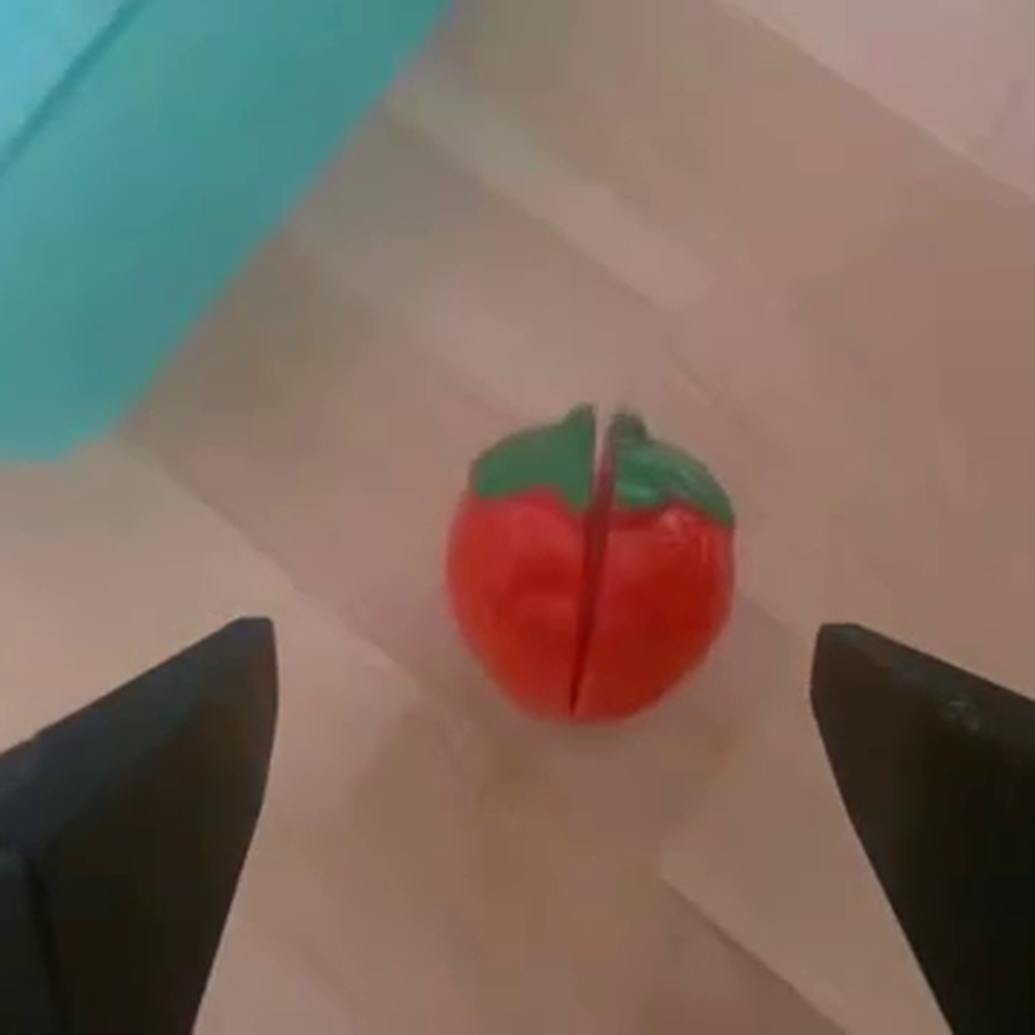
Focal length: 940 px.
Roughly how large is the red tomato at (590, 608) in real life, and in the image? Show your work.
Physical size ≈ 4.7 cm
Opposite edges: (590, 409), (590, 720)
Apparent size = 720 − 409 = 311 px
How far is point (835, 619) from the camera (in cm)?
16.5
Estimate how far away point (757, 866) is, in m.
0.16
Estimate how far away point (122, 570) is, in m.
0.17
